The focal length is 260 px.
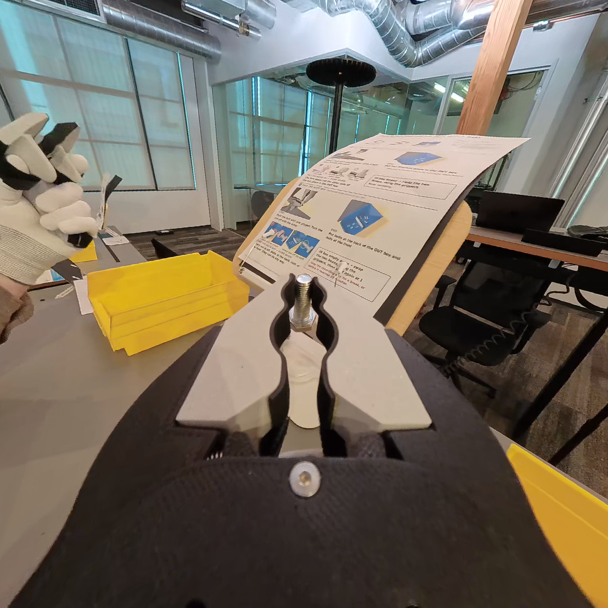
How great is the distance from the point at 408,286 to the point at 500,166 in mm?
4194

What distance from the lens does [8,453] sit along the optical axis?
12.65 inches

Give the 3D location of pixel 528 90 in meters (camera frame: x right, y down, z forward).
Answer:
(2.349, -2.240, 2.671)

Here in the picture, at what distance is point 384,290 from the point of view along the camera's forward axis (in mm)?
307

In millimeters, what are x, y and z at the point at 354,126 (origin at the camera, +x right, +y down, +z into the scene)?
(906, -3185, 4578)

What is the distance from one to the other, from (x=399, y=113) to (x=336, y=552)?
4793mm

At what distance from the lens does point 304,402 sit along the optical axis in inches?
16.33

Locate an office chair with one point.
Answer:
(487, 322)

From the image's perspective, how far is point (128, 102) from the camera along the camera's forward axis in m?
3.985

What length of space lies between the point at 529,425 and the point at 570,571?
1864 mm

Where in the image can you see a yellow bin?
[158,296]

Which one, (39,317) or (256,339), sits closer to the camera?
(256,339)

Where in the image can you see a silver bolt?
(302, 301)

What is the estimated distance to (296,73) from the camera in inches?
174.08

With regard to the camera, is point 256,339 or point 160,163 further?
point 160,163

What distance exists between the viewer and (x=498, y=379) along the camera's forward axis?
208.3 centimetres

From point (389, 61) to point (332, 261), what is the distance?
12.528 feet

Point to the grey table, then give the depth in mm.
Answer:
[66,395], 402 mm

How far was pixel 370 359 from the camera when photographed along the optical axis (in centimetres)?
8.2

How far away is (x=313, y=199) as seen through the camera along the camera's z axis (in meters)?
0.437

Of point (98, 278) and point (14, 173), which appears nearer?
point (14, 173)
